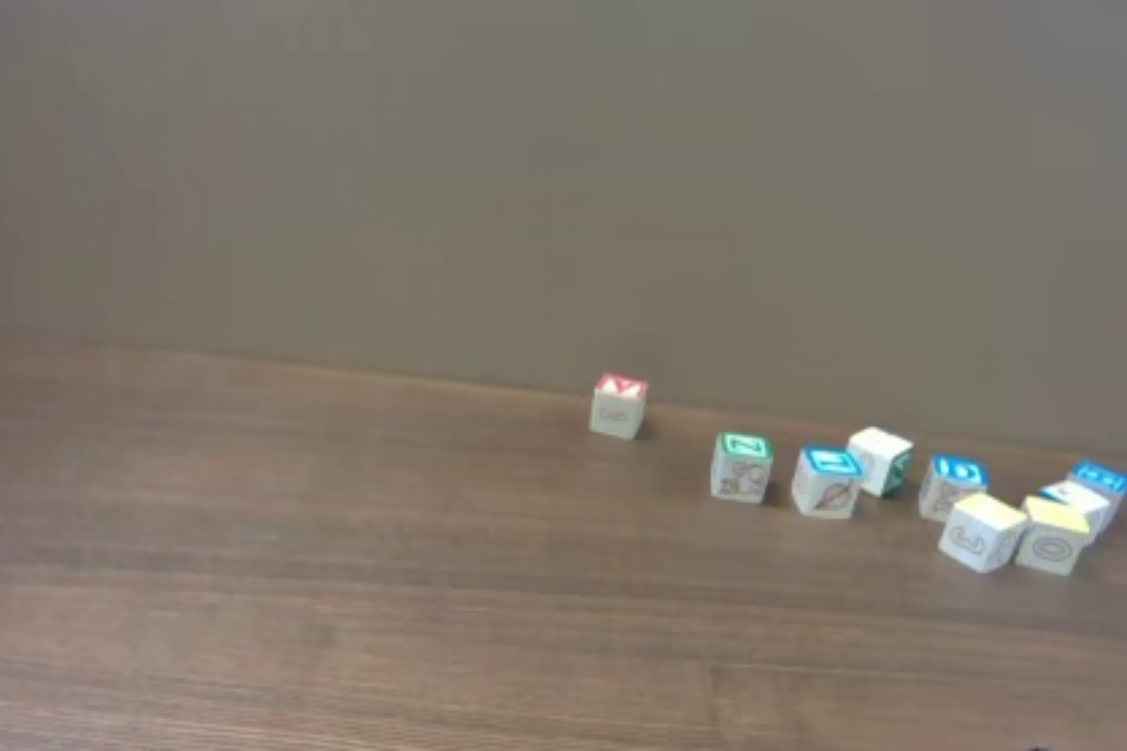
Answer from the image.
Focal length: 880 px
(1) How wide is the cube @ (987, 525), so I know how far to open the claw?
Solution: That'd be about 39 millimetres.
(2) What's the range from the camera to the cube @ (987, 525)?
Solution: The camera is 473 millimetres from the cube @ (987, 525).
